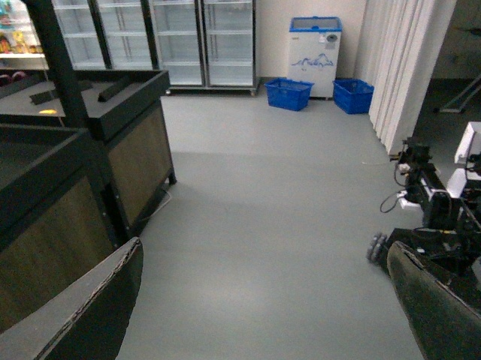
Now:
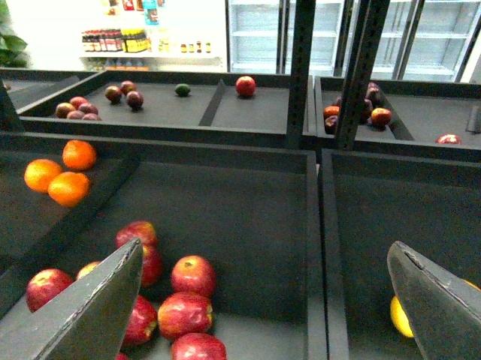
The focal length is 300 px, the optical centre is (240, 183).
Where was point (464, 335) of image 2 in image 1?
on the gripper
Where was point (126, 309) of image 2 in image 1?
on the gripper
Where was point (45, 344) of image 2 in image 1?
on the gripper
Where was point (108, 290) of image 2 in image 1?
on the gripper
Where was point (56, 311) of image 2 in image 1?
on the gripper
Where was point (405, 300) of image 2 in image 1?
on the gripper
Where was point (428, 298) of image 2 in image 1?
on the gripper
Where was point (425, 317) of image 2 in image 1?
on the gripper
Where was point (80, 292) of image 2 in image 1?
on the gripper
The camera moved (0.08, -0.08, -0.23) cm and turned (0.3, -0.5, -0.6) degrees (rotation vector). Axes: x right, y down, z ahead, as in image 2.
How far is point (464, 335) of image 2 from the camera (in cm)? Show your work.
Match in image 1: it moves with the camera, so can't triangulate
Estimated depth ≈ 7.0 cm
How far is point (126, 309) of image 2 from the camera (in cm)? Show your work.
Match in image 1: it moves with the camera, so can't triangulate
Estimated depth ≈ 8.8 cm
